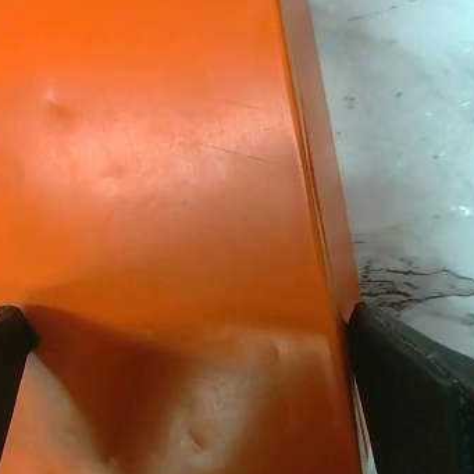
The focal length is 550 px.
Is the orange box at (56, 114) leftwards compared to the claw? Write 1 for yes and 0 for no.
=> 1
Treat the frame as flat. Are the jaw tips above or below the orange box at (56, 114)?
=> below
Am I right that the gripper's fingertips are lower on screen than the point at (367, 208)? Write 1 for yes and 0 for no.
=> 1
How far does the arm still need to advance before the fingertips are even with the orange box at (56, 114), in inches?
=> 1.6
